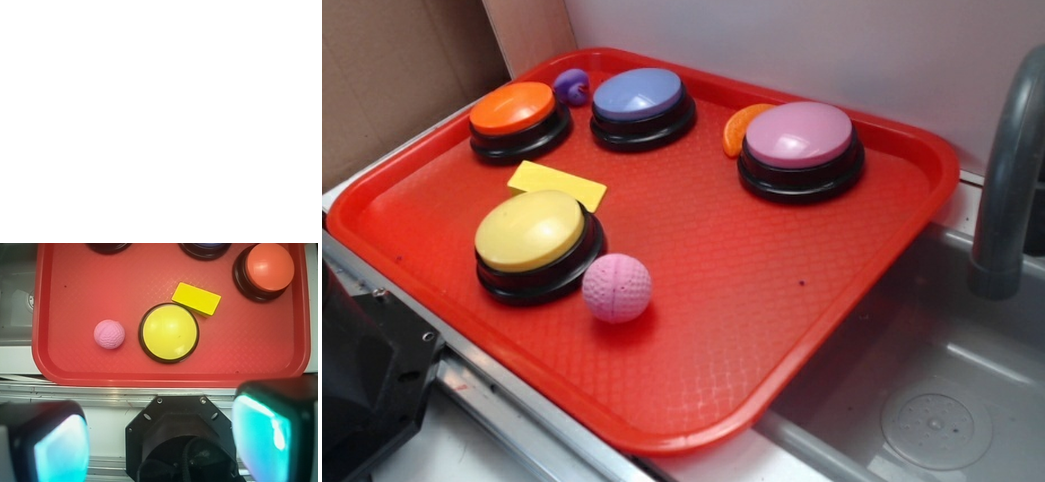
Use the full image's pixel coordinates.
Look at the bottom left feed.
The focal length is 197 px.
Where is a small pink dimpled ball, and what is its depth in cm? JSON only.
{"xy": [109, 333], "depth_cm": 25.6}
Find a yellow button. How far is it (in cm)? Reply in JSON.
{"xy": [167, 332], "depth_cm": 25.5}
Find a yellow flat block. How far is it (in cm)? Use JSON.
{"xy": [196, 297], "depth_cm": 28.2}
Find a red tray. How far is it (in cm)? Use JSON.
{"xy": [249, 358], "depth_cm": 29.4}
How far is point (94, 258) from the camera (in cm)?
29.6
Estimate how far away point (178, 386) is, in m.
0.278
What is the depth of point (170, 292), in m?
0.295
